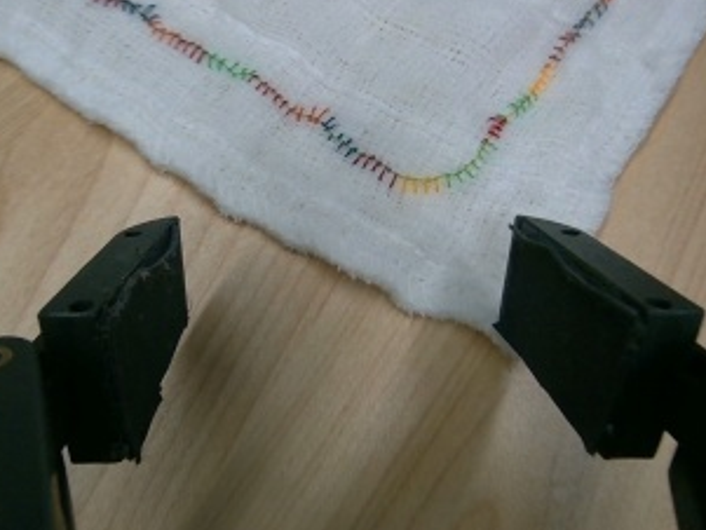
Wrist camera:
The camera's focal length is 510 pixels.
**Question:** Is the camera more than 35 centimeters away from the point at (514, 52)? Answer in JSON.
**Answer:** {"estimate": false}

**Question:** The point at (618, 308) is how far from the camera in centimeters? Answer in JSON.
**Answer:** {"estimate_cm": 7.2}

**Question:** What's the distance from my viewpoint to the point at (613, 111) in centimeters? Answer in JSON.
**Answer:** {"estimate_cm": 13.8}

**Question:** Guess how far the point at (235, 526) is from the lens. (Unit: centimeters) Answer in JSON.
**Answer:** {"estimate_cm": 9.4}

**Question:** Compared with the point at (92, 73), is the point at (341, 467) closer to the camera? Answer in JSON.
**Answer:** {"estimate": true}

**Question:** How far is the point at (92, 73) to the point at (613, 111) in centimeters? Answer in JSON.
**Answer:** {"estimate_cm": 13.6}

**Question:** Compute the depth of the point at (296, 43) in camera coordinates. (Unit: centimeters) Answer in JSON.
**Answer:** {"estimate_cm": 13.6}

